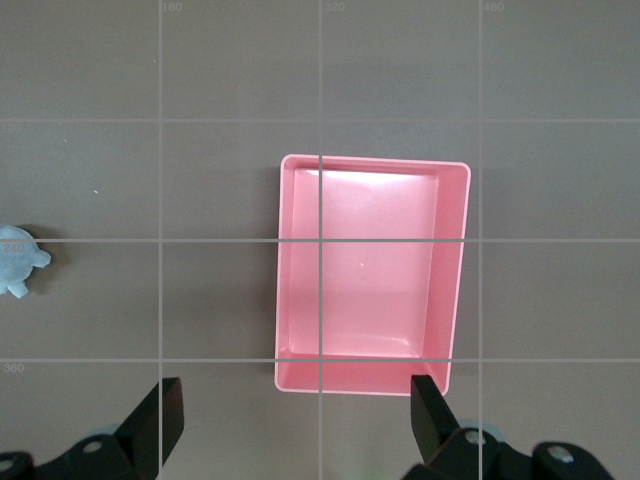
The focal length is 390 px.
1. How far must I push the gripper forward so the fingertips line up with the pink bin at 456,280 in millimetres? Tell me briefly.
Estimated 347 mm.
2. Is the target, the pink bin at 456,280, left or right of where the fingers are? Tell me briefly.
Right, judging by the image.
